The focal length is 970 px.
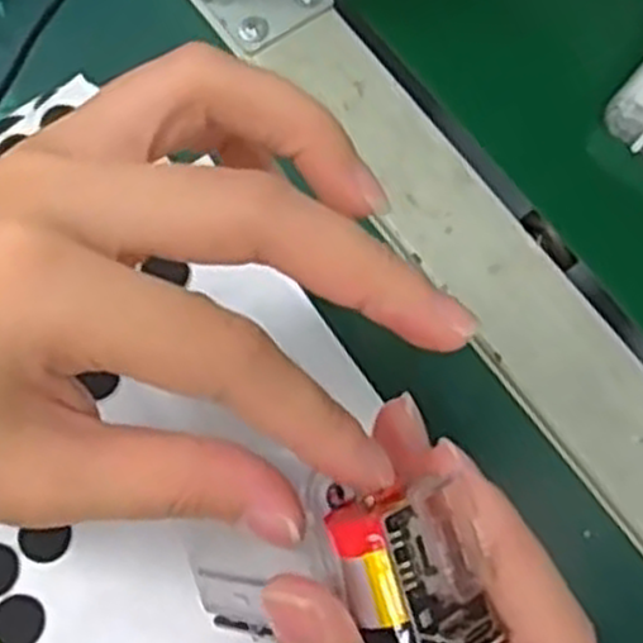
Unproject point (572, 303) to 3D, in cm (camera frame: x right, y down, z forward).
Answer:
(8.2, -0.6, 32.3)

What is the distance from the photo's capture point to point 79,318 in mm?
159

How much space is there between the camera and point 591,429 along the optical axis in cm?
31.4

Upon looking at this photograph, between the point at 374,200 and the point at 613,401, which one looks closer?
the point at 374,200

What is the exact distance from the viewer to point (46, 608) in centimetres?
26.5

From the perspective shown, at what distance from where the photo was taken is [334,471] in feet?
0.59

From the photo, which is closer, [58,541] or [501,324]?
[58,541]

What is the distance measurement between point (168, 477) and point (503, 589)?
6.7 centimetres

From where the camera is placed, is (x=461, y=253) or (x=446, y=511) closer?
(x=446, y=511)

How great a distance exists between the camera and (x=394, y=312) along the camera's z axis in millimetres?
175

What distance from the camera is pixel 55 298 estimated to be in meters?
0.16

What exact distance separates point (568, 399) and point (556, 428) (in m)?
0.01

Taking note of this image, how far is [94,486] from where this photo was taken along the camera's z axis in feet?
0.59

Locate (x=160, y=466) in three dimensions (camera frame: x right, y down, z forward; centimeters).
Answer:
(-3.1, 2.8, 18.5)

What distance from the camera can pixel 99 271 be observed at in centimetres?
16.1

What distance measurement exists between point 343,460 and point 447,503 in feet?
0.08

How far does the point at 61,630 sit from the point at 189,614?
1.38 inches

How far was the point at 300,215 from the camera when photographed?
0.17 meters

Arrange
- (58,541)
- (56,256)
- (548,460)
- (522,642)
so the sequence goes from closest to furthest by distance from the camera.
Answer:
(56,256)
(522,642)
(58,541)
(548,460)

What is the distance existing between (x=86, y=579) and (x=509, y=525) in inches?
5.18

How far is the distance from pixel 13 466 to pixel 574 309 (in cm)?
20.4

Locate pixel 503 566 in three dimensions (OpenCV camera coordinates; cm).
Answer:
(3.4, 4.7, 18.9)

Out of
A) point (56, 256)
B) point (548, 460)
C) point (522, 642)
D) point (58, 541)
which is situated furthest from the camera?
point (548, 460)
